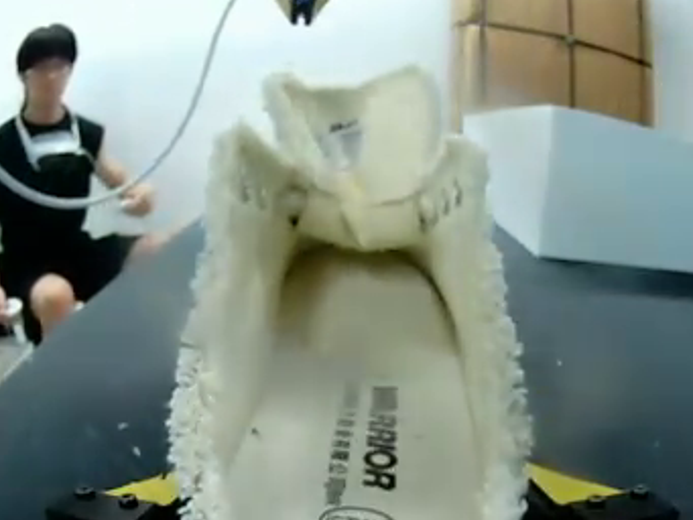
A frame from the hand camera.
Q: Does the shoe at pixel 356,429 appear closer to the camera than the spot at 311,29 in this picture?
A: Yep
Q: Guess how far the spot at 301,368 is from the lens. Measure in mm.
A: 142
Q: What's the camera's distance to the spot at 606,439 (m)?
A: 0.136
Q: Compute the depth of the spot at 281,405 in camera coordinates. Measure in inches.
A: 4.9
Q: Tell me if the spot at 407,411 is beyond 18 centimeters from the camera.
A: Nope
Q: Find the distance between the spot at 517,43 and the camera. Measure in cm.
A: 131.5
